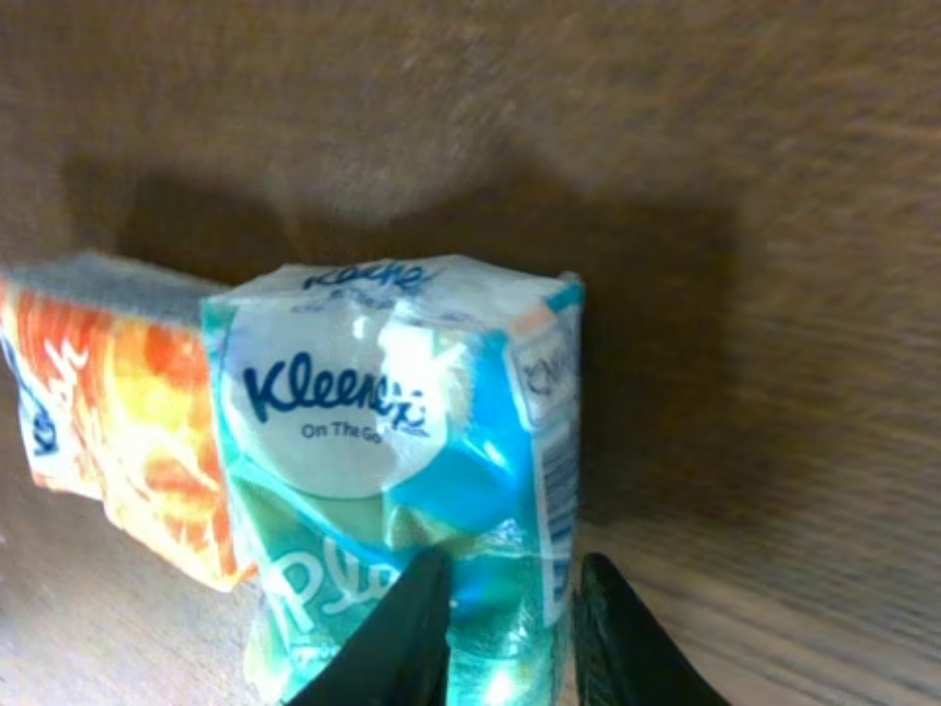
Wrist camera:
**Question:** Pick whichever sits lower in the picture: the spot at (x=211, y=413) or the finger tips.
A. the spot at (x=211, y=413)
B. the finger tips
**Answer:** B. the finger tips

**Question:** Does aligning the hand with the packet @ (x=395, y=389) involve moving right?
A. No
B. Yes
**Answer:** A. No

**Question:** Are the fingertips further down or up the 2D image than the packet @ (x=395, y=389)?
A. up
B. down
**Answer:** B. down

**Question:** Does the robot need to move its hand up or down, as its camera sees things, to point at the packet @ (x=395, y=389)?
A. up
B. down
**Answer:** A. up

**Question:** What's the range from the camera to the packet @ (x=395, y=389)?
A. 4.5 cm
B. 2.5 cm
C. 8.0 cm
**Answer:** C. 8.0 cm

